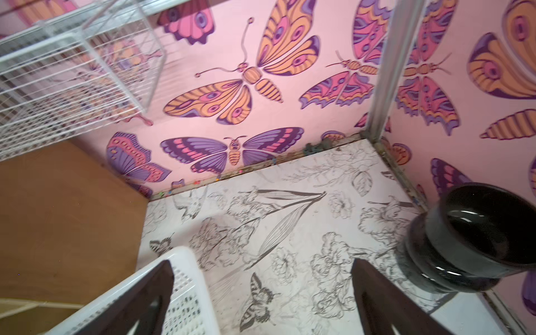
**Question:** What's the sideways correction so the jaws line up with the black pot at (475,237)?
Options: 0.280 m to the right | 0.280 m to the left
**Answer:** 0.280 m to the right

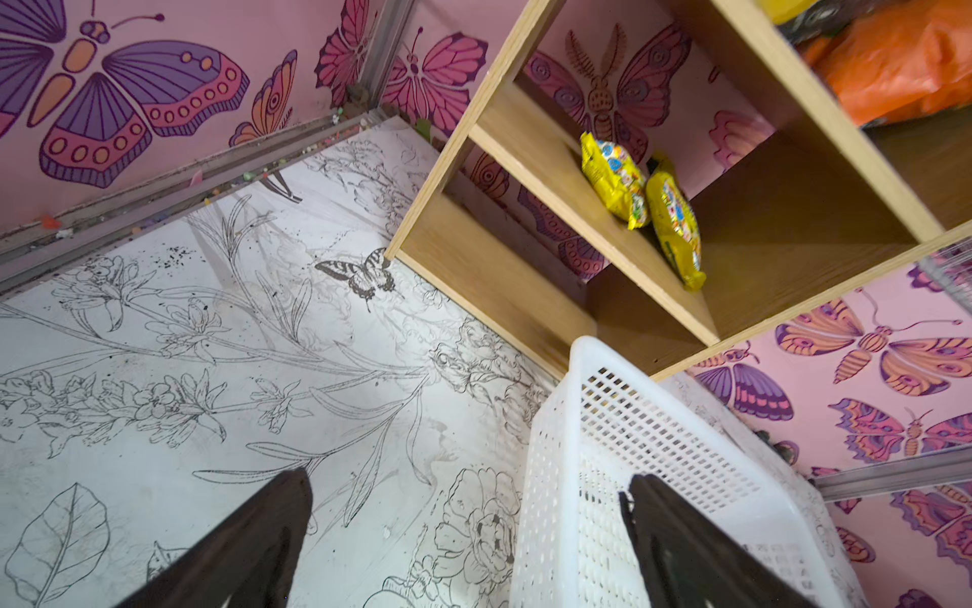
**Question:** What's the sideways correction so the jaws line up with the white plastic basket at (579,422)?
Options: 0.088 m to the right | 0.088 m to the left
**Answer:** 0.088 m to the right

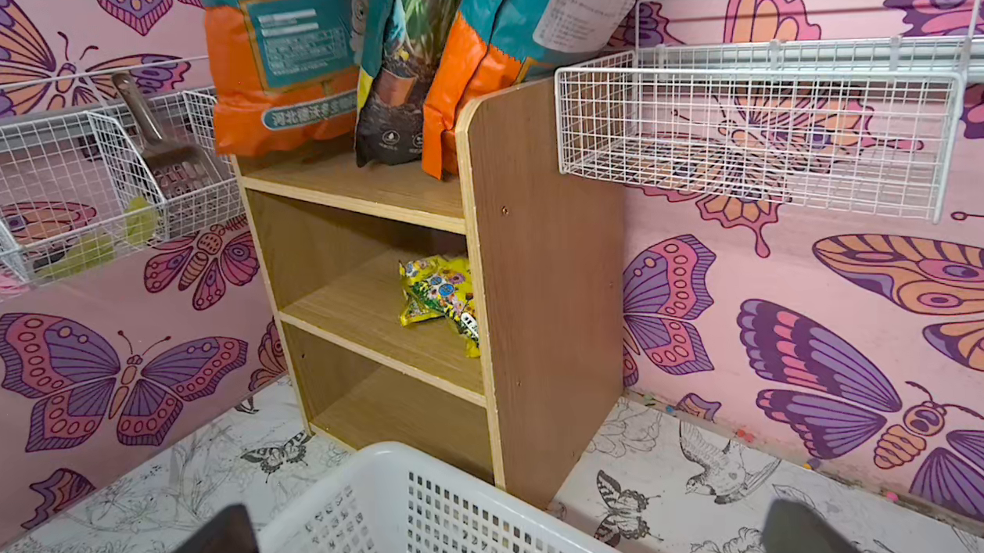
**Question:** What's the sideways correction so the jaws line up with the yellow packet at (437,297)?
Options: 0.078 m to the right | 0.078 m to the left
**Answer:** 0.078 m to the left

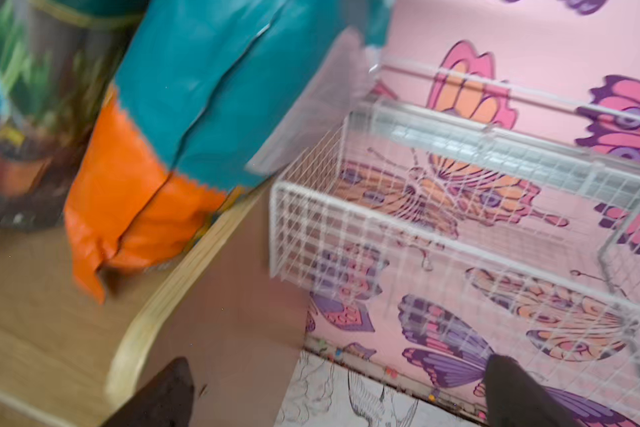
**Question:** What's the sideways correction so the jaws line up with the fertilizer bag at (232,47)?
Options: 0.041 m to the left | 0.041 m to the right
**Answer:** 0.041 m to the left

